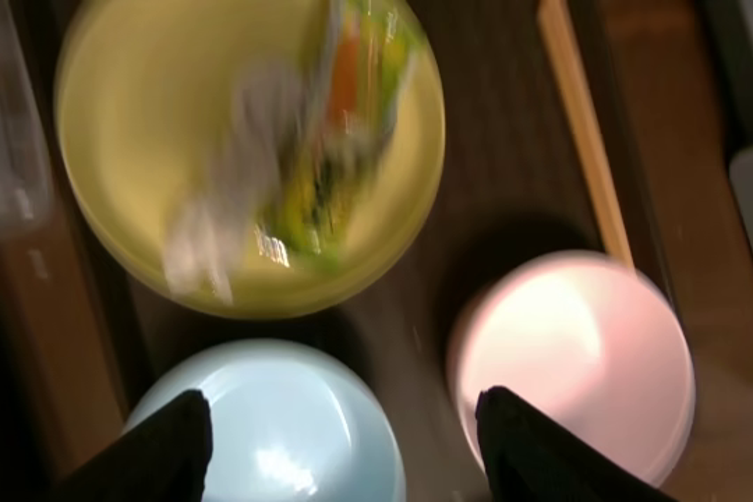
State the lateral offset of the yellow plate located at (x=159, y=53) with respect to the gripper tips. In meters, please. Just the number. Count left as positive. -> 0.090
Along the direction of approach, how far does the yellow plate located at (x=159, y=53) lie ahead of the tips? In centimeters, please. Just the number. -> 17.3
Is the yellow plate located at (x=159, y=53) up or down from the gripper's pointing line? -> up
